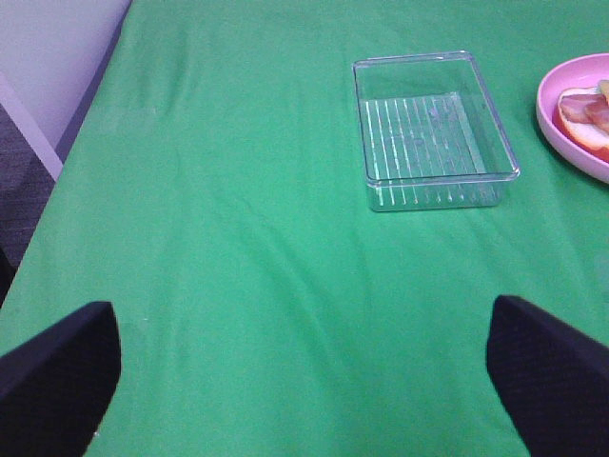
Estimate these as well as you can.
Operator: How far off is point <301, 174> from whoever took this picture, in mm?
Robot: The camera is 496 mm from point <301, 174>.
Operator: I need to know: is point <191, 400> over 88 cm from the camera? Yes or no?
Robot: No
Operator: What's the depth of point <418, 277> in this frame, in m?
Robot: Its depth is about 0.407 m.
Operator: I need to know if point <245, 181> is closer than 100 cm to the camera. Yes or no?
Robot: Yes
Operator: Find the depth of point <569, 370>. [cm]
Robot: It's roughly 9.0 cm from the lens.
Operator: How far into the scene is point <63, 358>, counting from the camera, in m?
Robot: Estimated at 0.094 m.
